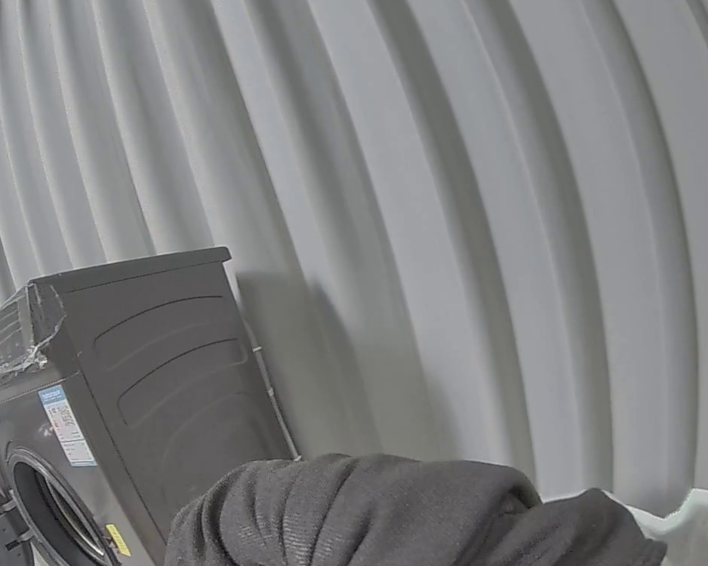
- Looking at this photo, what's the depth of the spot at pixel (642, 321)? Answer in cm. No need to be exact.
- Its depth is about 67 cm.
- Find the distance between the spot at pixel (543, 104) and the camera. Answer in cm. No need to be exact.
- Estimated at 68 cm.
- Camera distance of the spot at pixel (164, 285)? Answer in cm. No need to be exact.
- Its depth is about 59 cm.
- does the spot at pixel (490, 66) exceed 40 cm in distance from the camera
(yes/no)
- yes
